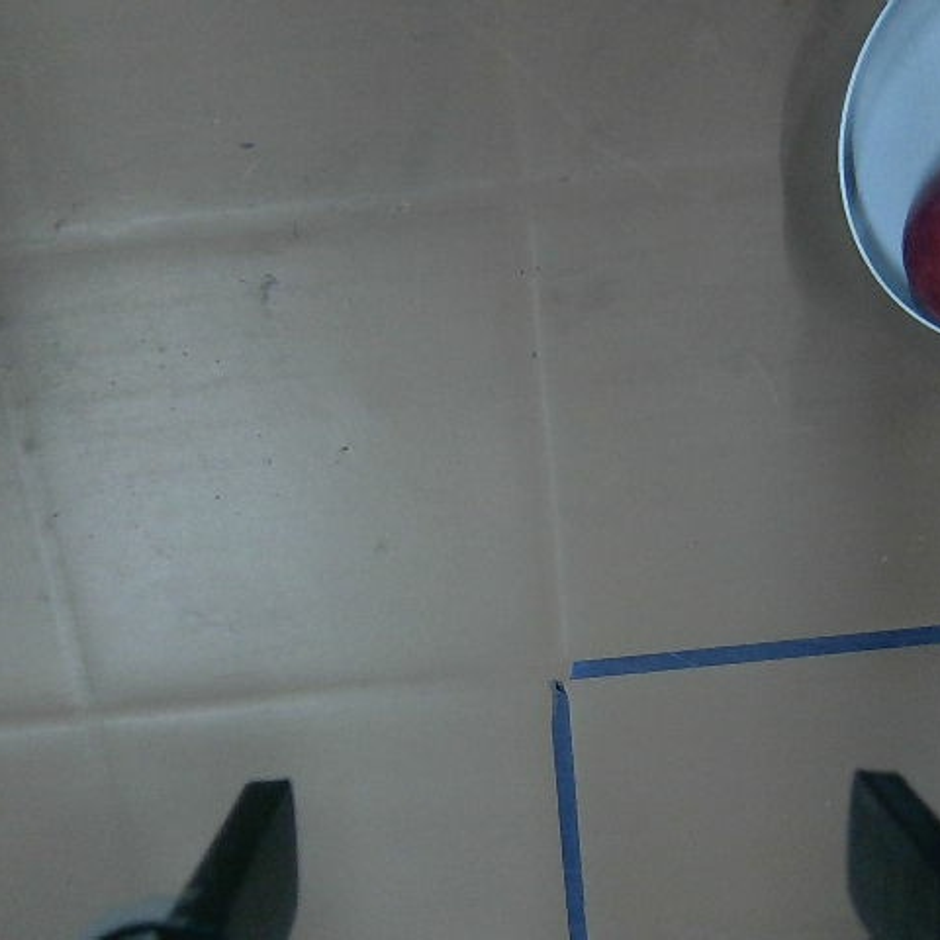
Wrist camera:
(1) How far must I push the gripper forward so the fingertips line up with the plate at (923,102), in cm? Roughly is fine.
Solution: ~25 centimeters
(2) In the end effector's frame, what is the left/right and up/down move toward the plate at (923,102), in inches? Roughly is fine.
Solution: Right by 7 inches / up by 8 inches
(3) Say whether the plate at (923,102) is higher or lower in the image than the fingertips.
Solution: Higher
